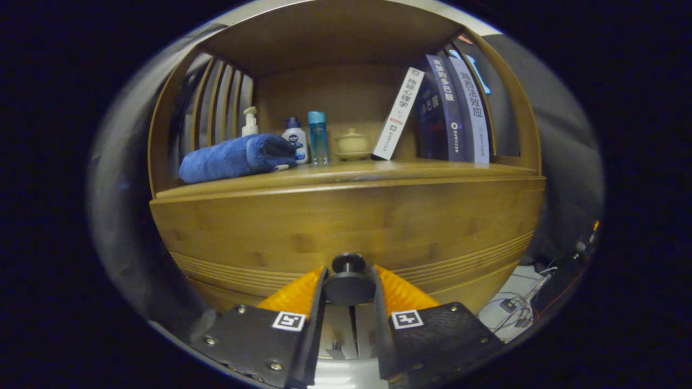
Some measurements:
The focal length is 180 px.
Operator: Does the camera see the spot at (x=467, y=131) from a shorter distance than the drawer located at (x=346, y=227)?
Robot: No.
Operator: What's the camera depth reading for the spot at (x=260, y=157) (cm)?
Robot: Approximately 20.2 cm.
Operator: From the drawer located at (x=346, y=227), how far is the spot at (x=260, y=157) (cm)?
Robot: Approximately 15.8 cm.
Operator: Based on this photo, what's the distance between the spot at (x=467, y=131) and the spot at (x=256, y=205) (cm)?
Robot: Approximately 32.0 cm.
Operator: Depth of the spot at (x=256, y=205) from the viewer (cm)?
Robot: Approximately 12.9 cm.
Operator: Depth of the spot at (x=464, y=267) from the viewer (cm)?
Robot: Approximately 14.9 cm.
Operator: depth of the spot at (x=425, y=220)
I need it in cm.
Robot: Approximately 13.6 cm.
